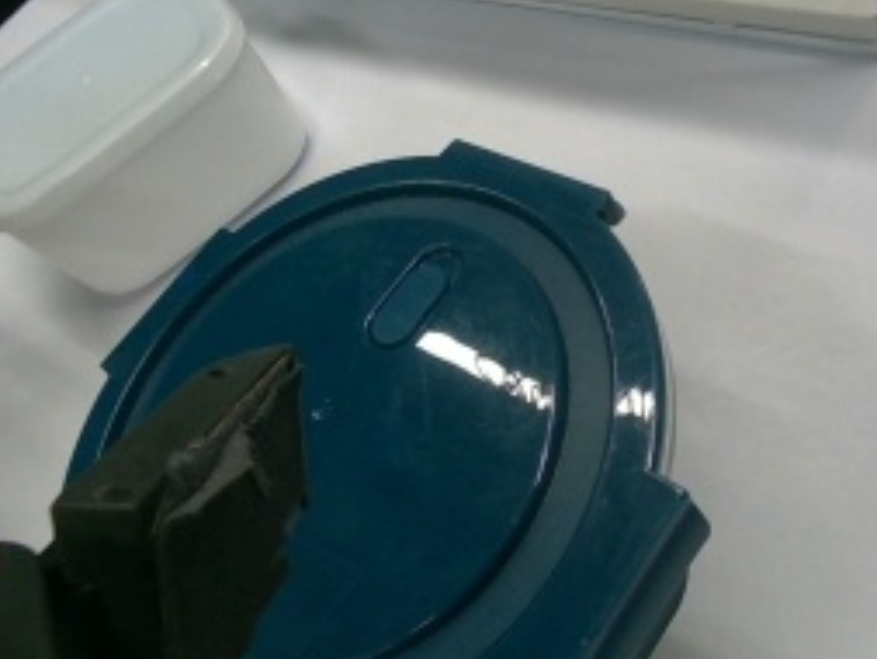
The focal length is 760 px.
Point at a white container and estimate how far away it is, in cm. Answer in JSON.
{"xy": [126, 137], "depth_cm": 27.1}
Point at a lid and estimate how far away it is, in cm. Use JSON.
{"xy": [77, 105], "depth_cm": 28.9}
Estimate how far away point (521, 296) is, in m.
0.16
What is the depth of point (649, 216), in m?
0.25
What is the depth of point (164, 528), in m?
0.07
